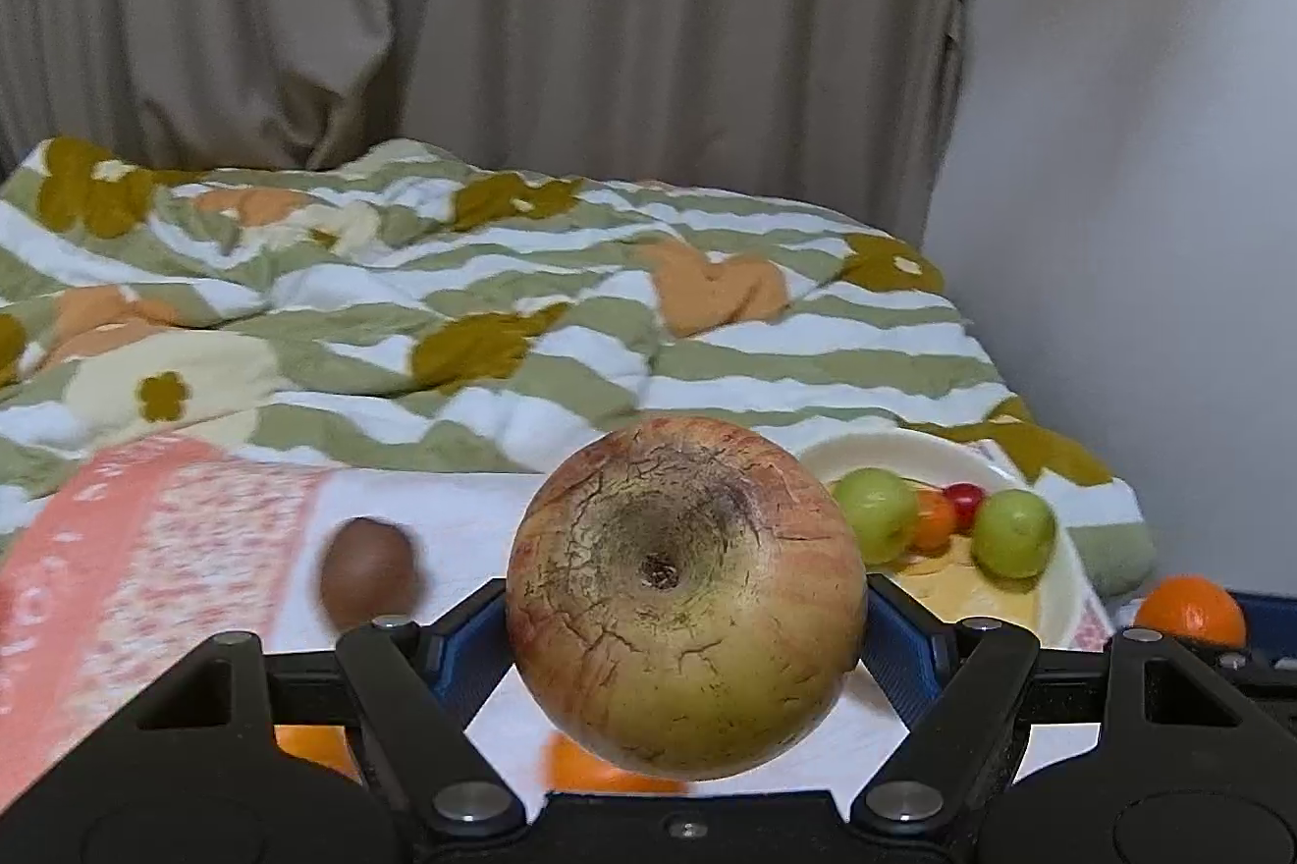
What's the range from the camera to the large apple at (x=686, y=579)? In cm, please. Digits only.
11.9
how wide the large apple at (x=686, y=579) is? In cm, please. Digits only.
6.4
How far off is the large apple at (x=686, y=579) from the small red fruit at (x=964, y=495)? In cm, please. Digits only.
36.0
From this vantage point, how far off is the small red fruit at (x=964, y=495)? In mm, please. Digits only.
435
